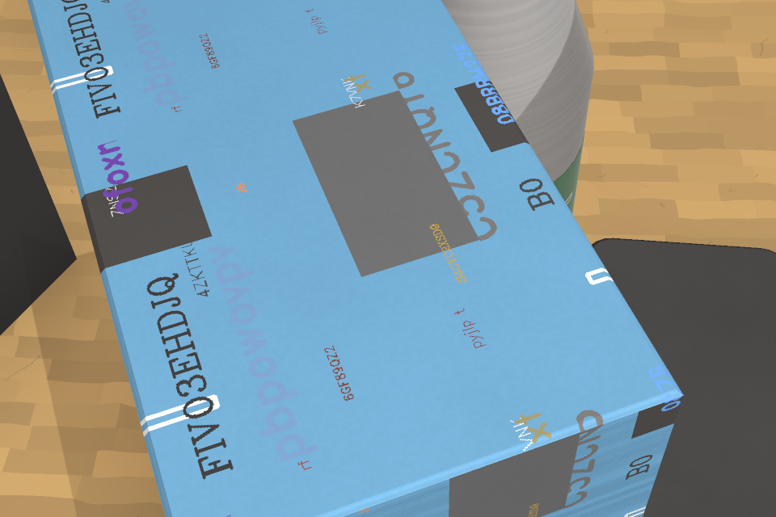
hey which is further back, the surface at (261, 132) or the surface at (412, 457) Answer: the surface at (261, 132)
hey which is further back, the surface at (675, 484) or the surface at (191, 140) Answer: the surface at (675, 484)
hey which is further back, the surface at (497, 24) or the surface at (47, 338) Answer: the surface at (47, 338)
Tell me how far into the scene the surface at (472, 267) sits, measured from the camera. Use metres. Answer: 0.15m
